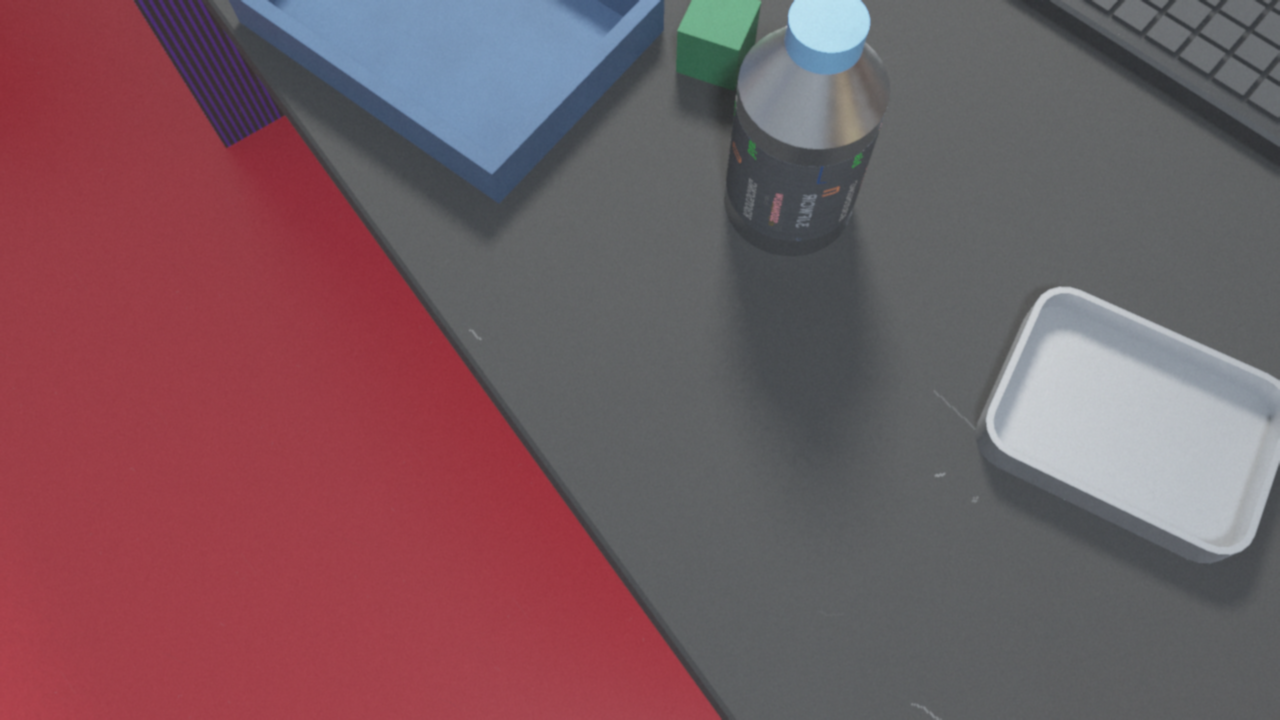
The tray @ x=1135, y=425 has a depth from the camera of 47.9 cm.
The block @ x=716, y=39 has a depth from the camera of 52.5 cm.
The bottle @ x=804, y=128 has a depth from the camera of 42.9 cm.
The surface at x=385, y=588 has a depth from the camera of 134.8 cm.
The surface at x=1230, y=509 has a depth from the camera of 46.5 cm.
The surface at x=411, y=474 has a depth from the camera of 140.4 cm.
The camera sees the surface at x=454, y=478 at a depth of 140.2 cm.
